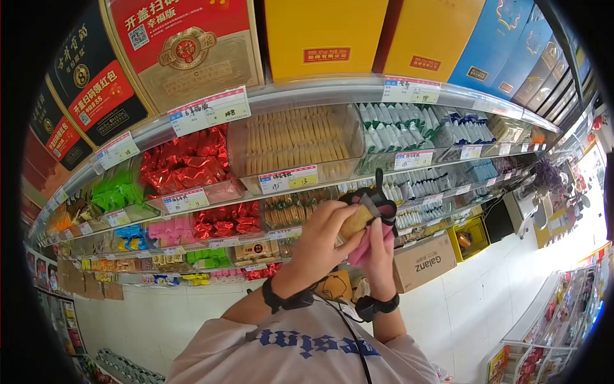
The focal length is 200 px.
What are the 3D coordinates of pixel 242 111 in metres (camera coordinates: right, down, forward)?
(-0.092, -0.100, 0.204)

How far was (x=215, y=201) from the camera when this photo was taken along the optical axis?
37.3 centimetres

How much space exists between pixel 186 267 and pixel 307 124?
91.5cm

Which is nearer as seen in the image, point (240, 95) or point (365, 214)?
point (240, 95)

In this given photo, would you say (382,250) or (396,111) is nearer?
(382,250)

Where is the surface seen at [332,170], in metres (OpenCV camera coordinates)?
(0.026, -0.056, 0.419)

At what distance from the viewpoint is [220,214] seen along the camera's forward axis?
1.867 feet

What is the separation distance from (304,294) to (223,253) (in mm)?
619

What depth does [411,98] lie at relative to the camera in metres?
0.239

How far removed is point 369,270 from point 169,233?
0.684 m

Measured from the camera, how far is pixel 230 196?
1.240 feet

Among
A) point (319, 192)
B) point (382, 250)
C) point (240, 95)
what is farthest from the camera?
point (319, 192)

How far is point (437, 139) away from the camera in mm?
460

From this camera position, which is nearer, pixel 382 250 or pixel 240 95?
pixel 240 95

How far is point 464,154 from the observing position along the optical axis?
41.7 cm

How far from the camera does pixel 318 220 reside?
0.911 feet

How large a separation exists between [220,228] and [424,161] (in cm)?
60.0

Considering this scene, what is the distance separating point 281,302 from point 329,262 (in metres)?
0.127

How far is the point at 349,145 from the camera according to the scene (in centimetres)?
44.2

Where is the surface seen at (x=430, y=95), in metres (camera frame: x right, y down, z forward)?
(0.167, -0.154, 0.237)

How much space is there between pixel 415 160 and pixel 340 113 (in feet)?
0.729

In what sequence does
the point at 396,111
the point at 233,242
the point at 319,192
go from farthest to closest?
1. the point at 319,192
2. the point at 233,242
3. the point at 396,111

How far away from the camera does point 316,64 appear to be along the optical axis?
18.2cm
